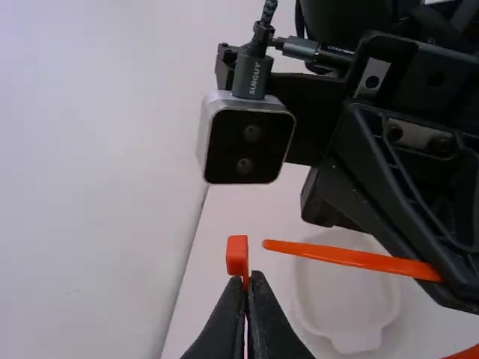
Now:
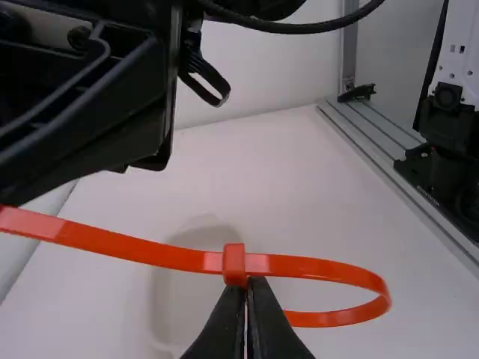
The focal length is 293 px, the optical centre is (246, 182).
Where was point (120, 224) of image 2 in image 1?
[252, 231]
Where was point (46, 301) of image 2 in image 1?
[210, 295]
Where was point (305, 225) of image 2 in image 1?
hidden
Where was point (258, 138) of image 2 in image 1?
hidden
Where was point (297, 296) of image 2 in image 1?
hidden
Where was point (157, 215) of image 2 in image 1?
[282, 221]
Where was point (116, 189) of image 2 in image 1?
[240, 201]
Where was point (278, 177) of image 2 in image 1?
hidden
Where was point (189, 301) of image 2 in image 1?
[330, 295]
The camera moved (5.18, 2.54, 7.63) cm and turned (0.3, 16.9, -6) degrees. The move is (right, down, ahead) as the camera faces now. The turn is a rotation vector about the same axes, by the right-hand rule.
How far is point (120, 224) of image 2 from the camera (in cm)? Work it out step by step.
Match in image 1: (252, 231)
Lens distortion: small
Corrected for the turn = (252, 231) rotated by (-0.3, -16.9, 6) degrees = (158, 230)
Shift in x = 158 − 120 = 38 px
Pixels from centre = 158 − 246 = -88 px
Depth = (focal length × move right − pixels from centre × move ahead) / shift = (293 × 5.18 − (-88) × 7.63) / 38 = (1517.74 − (-671.44)) / 38 = 2189.18 / 38 = 57.6 cm
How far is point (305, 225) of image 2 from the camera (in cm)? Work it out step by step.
Match in image 1: hidden, so can't triangulate
Depth ≈ 48.6 cm
